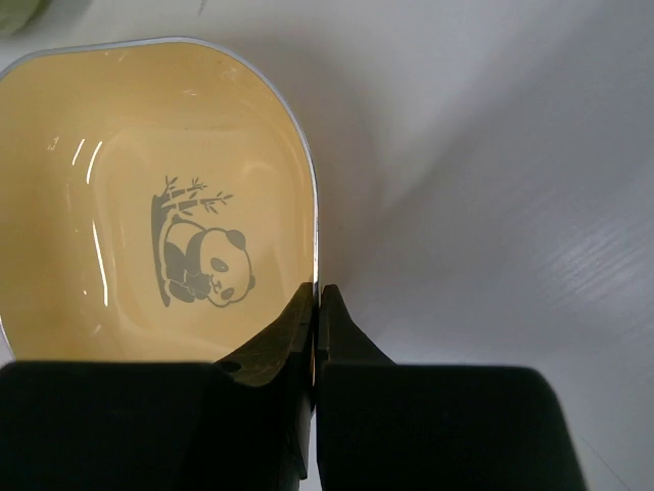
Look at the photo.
> Which is the closer of the two, point (633, 395) or point (39, 303)?
Point (633, 395).
> Give the range difference of point (200, 338) relative to point (511, 40). Report lengths in inches. Round it. Don't use digits.
Two inches.
> Point (466, 277) — depth, in inches? Round it. Don't use digits.
Six inches.
> Let me know the depth of point (550, 196). Report lengths in inches. Round it. Don't use digits.
Five inches.
> distance from camera to point (304, 63), in inches? Round it. Don't use digits.
Six inches.
> Any idea how far point (466, 277) is from point (200, 338), in inches? Round it. Don't use digits.
Five inches.
